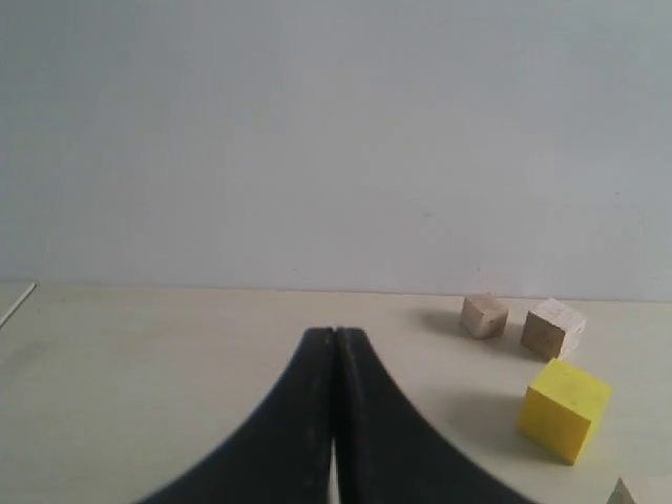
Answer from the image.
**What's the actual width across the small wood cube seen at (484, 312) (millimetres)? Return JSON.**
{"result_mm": 55}

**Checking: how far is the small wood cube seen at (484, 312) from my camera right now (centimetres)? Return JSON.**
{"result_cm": 63.3}

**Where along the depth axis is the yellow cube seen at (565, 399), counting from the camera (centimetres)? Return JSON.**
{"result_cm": 48.6}

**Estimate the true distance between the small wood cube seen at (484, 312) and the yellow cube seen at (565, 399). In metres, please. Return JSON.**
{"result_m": 0.161}

